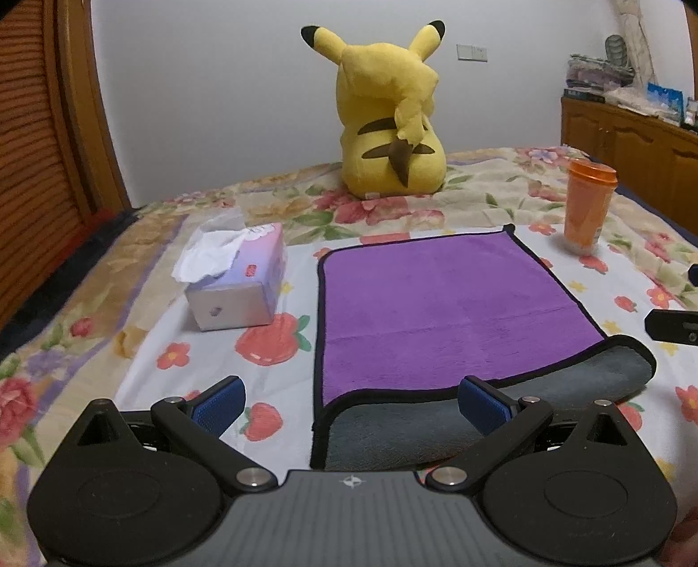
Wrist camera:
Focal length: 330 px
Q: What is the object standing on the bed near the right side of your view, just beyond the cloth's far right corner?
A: An orange cup with a lid
Q: farther from camera: the yellow plush toy @ (389, 115) or the purple towel @ (444, 306)?
A: yellow plush toy
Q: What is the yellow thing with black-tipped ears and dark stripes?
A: It's a Pikachu plush toy, seen from behind.
Q: Kindly provide the distance between the floral bedspread @ (83, 306) and the tissue box @ (237, 279). Measure in centimetres. Leave out the unit.
A: 34.5
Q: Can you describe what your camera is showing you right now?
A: My two black gripper fingers are in front of a bed with floral covers, where a purple cloth with a black border and a grey rolled edge lies among a tissue box, an orange cup and a yellow Pikachu plush.
